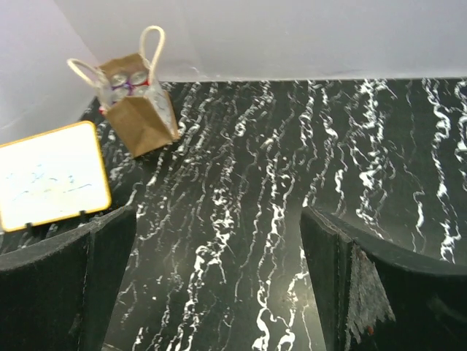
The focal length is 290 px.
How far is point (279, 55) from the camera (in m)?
0.73
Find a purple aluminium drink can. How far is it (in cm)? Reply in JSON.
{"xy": [119, 80], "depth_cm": 77.0}
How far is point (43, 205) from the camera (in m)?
0.68
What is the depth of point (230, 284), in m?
0.52
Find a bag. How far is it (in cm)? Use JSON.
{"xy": [143, 121], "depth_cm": 70.7}
